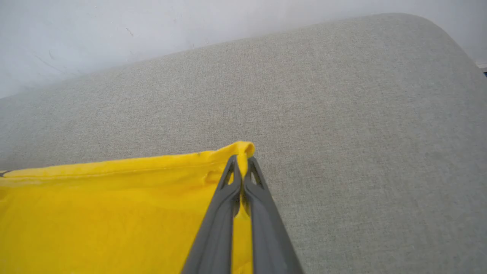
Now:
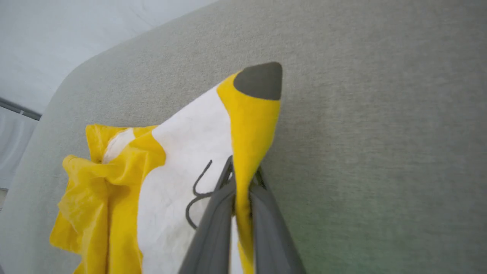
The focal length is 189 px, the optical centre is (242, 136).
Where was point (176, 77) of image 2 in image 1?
[78, 146]
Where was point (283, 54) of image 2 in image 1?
[159, 134]
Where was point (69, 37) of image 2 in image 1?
out of view
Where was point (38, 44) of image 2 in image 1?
out of view
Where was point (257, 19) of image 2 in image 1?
[147, 99]
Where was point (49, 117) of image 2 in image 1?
out of view
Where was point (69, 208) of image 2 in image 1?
out of view
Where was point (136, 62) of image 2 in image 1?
[41, 125]
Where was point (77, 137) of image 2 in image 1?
out of view
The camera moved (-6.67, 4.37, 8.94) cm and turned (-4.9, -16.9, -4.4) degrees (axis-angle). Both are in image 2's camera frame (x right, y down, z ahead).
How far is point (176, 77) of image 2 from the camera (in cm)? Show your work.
Match in image 1: (78, 146)
Lens distortion: too large to triangulate
Estimated depth ≈ 21.6 cm
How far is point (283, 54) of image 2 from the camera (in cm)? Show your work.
Match in image 1: (159, 134)
Lens distortion: small
With the camera's turn undone = (159, 134) rotated by (4.9, 16.9, 4.4) degrees = (220, 115)
Disparity in x = 220 − 283 = -63 px
Pixels from centre = 220 − 242 = -22 px
Depth = (focal length × move right − pixels from centre × move ahead) ÷ disparity = (189 × (-6.67) − (-22) × 8.94) ÷ (-63) = (-1260.63 − (-196.68)) ÷ (-63) = -1063.95 ÷ (-63) = 16.9 cm
